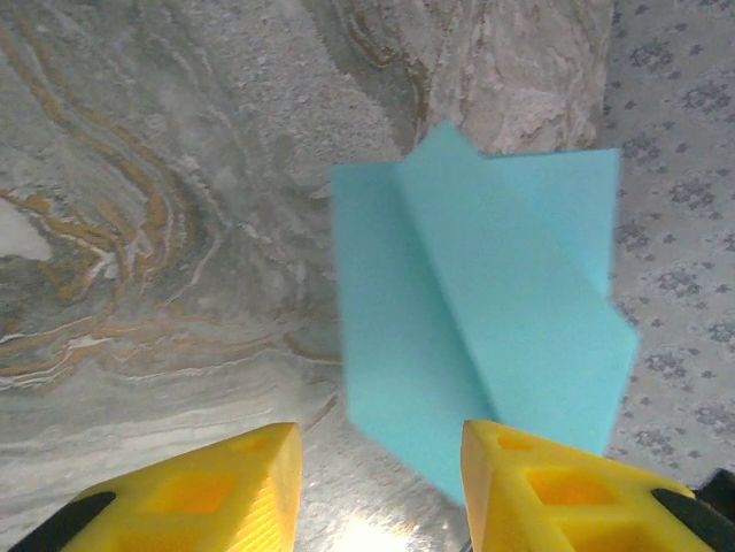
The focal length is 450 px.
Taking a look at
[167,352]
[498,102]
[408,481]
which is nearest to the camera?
[167,352]

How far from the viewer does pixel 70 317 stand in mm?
128

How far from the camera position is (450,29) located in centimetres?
25.9

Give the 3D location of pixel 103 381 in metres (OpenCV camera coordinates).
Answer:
(-0.083, 0.032, 0.138)

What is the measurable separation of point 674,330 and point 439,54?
0.54 meters

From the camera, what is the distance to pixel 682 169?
56.5cm

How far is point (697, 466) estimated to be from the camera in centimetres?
60.6

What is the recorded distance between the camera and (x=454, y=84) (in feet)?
0.88

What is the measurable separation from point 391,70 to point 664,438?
65.7 centimetres

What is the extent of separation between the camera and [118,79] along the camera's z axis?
0.13 metres

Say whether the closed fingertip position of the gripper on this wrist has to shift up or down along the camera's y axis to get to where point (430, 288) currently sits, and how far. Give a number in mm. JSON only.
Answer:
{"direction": "up", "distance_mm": 31}

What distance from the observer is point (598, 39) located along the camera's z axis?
1.582ft

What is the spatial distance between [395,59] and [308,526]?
0.24 meters

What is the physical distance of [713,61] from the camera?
0.53 metres

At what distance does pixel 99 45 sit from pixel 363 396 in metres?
0.14

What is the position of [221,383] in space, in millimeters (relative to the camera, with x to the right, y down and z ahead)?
(-58, 41, 171)

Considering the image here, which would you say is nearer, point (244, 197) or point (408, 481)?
point (244, 197)

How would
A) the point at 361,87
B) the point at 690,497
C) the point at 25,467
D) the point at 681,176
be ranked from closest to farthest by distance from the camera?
the point at 690,497
the point at 25,467
the point at 361,87
the point at 681,176

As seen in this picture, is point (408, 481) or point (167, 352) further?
point (408, 481)

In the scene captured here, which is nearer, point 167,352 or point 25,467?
point 25,467

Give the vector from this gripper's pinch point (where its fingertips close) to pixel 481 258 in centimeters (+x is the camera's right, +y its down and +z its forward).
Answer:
(3.3, -4.1, 5.1)

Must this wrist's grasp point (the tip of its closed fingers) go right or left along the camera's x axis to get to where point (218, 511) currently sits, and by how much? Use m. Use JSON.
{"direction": "left", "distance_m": 0.022}

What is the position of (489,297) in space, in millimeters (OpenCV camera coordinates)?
(39, 7, 149)

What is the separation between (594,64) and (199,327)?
50.4cm

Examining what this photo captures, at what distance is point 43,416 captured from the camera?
4.97 inches

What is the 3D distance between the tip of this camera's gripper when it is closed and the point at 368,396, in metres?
0.08

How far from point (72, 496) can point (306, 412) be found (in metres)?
0.10
